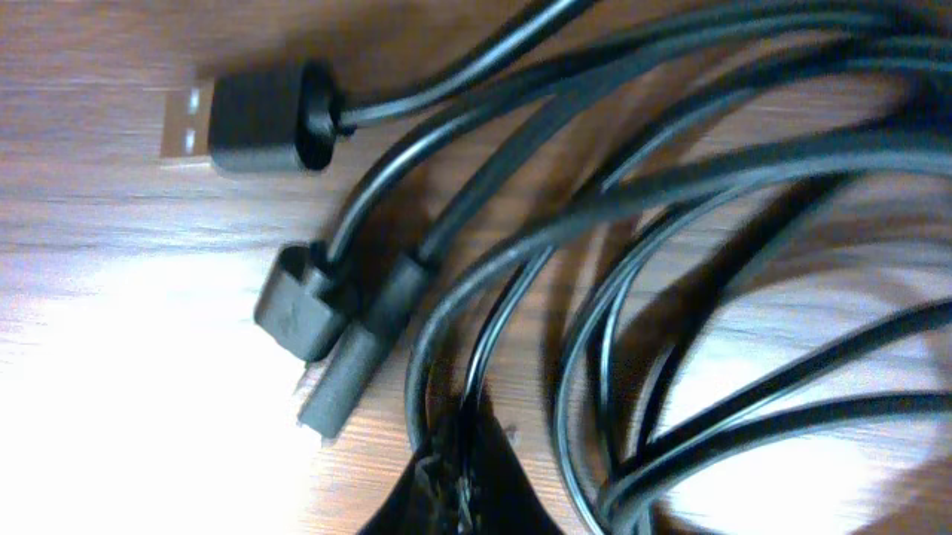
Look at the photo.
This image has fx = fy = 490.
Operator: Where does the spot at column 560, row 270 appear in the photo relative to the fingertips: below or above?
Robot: Above.
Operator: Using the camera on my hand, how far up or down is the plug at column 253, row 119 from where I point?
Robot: Up 6.0 cm.
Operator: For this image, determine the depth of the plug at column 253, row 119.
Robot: 7.4 cm.
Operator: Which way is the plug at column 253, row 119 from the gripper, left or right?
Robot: Left.
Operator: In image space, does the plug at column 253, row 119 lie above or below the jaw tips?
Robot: Above.
